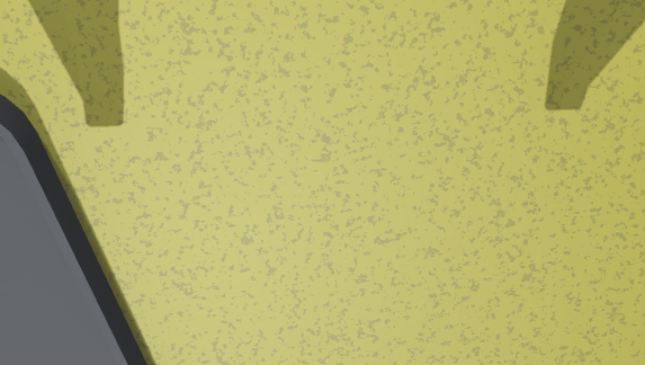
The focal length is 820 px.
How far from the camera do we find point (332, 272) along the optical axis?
0.19 m

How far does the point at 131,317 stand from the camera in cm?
18.8

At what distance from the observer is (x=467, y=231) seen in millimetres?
185

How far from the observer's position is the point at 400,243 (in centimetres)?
18.5

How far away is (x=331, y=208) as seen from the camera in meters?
0.18

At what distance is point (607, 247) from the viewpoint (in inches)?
7.46

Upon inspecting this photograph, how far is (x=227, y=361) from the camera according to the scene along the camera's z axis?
196 mm

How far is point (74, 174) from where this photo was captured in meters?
0.17

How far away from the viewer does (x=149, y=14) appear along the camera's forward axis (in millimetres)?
157
